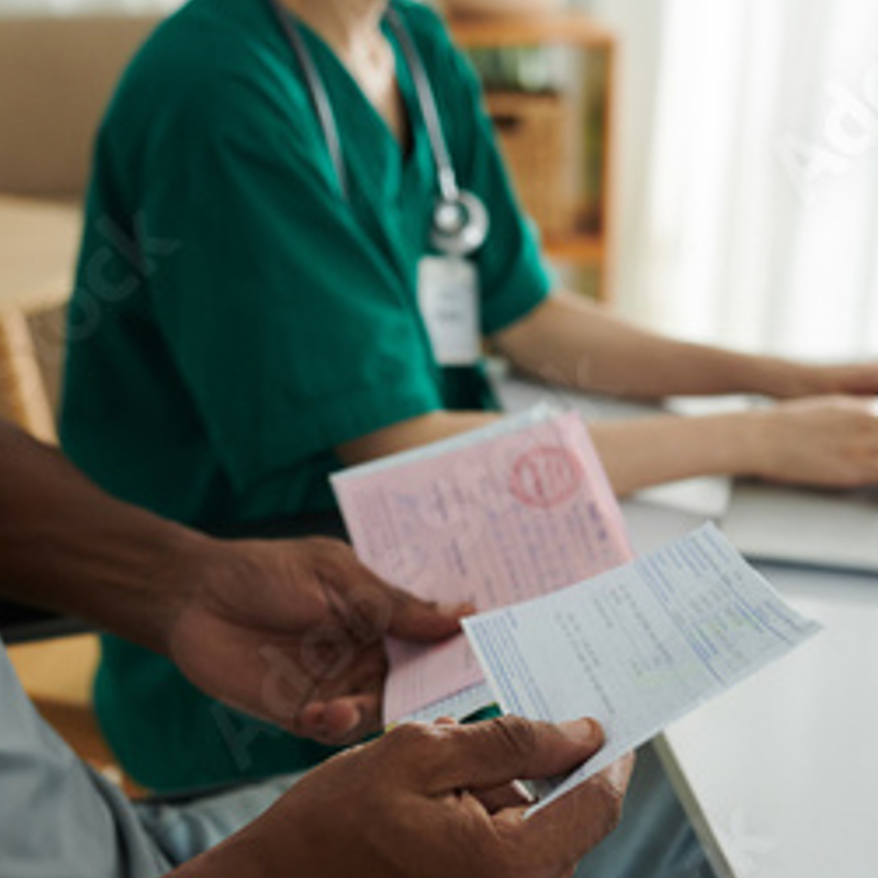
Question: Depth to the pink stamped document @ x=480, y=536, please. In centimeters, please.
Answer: Somewhere near 115.3 centimeters.

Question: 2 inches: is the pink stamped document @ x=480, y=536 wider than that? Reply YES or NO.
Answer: YES.

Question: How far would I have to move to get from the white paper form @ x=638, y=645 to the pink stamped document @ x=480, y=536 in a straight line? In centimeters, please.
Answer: approx 19.5 centimeters

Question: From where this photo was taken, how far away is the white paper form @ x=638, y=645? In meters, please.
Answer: Maybe 0.979 meters.

